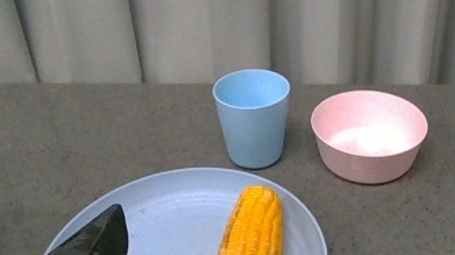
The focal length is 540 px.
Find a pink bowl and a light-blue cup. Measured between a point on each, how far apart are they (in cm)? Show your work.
Pink bowl: pixel (371, 131), depth ~ 60.8 cm
Light-blue cup: pixel (249, 96), depth ~ 58.1 cm
Difference across the image ~ 13.9 cm
Depth difference = 60.8 - 58.1 = 2.7 cm
Straight-line distance = sqrt(difference across the image**2 + depth difference**2) = sqrt(13.9**2 + 2.7**2) = 14.2 cm
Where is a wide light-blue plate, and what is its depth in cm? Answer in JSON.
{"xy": [177, 212], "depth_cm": 50.0}
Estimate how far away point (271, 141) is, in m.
0.550
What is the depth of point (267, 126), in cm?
53.4
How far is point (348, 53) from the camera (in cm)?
71.5
